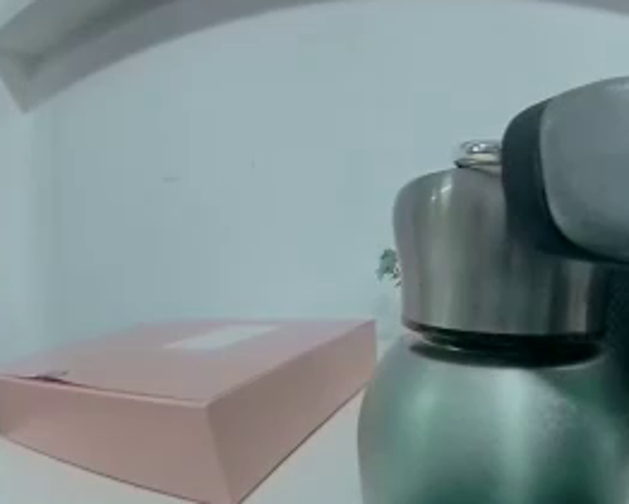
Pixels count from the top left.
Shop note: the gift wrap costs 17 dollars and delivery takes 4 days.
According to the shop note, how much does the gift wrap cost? The gift wrap costs 17 dollars.
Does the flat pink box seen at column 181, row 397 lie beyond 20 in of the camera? no
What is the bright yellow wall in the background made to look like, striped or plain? The wall is not bright yellow; it is a pale bluish white and looks plain.
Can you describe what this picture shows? A green bottle with a metallic lid stands beside a closed pink box on a white surface, with a pale wall behind them and a gray gripper part at the right edge.
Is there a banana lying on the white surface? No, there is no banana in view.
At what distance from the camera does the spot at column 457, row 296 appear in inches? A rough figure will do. It's 2 in away.
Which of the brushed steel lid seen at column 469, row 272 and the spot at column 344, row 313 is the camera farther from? the spot at column 344, row 313
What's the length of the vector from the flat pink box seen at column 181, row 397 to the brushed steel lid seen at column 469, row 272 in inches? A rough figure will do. I'd say 7 in.
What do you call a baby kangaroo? A baby kangaroo is called a joey.
